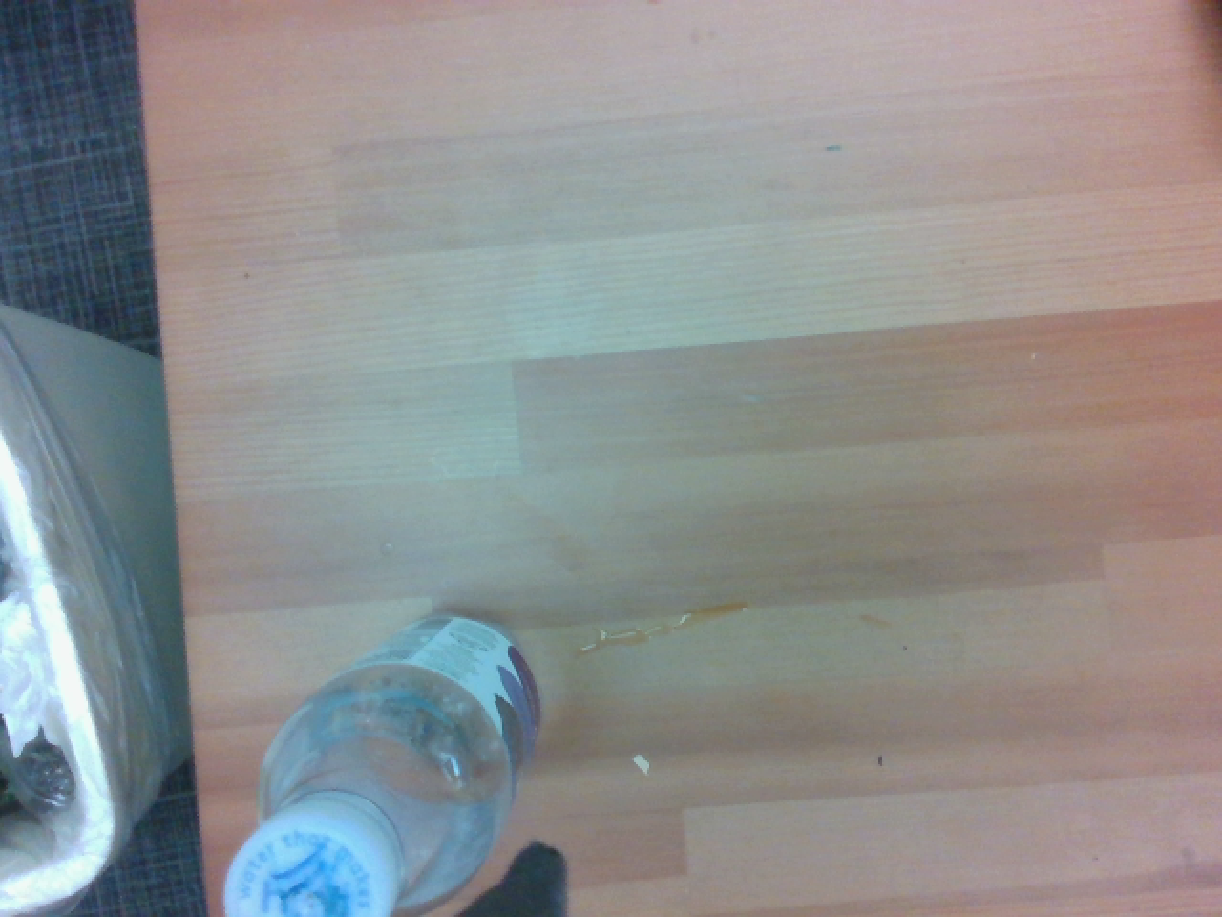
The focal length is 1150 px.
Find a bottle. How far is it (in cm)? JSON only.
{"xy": [388, 782], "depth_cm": 27.3}
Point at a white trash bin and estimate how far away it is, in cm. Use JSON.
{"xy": [90, 610], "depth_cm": 55.0}
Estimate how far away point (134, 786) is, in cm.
56.1
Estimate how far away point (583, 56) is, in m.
0.442
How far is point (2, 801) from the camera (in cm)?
60.8
